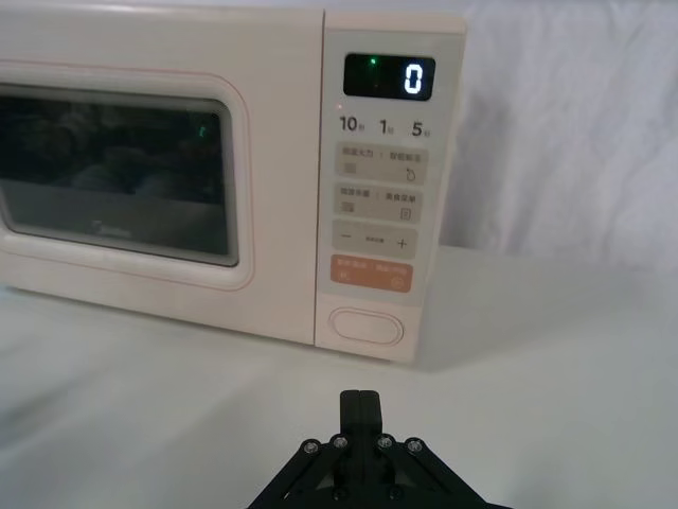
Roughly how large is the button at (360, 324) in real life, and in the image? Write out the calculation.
True span ≈ 5.6 cm
Endpoints: (330, 320), (402, 331)
Apparent span = √((402 - 330)² + (331 - 320)²) = 73 px
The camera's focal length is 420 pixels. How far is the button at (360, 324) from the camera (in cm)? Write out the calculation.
Distance = focal length × true span / apparent span = 420 × 5.6 / 73 = 32.2 cm
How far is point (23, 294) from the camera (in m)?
0.410
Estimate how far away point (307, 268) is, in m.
0.313
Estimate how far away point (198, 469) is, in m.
0.254
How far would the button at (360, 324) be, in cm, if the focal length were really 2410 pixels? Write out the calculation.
Distance = focal length × true span / apparent span = 2410 × 5.6 / 73 = 184.9 cm
